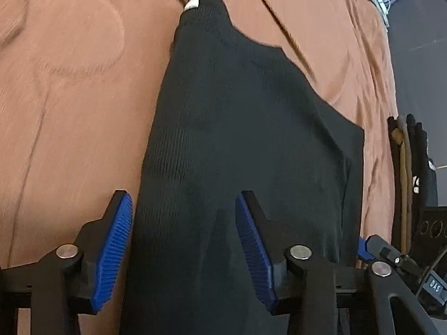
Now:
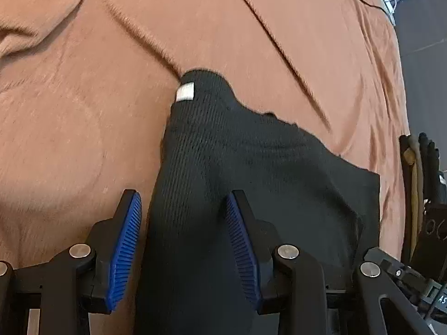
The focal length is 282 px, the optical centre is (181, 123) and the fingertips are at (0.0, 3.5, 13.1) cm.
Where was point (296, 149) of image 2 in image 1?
[282, 65]
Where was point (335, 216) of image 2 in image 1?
[322, 151]
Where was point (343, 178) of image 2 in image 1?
[329, 118]
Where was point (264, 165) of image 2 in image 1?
[254, 69]
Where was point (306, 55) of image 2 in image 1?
[293, 18]
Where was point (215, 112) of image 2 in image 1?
[215, 19]
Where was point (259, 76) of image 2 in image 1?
[250, 22]
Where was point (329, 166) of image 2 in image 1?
[316, 100]
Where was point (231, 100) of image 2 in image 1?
[227, 18]
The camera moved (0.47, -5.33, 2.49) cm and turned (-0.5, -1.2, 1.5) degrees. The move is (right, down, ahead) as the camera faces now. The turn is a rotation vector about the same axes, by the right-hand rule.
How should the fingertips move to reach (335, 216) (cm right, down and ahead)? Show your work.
Same point in image 1: (322, 151)
Lens distortion: too large to triangulate
Estimated depth: about 18.0 cm
Right of the camera: about 11.6 cm
Down from the camera: about 7.0 cm
Offset = (right, down, depth) - fingertips = (11.6, 7.0, 18.0) - (0.0, 3.5, 13.1) = (11.6, 3.5, 4.9) cm
Between the fingers? no
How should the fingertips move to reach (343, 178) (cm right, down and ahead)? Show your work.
Same point in image 1: (329, 118)
Lens distortion: too large to triangulate
Estimated depth: about 18.7 cm
Right of the camera: about 12.4 cm
Down from the camera: about 4.2 cm
Offset = (right, down, depth) - fingertips = (12.4, 4.2, 18.7) - (0.0, 3.5, 13.1) = (12.4, 0.7, 5.6) cm
Between the fingers? no
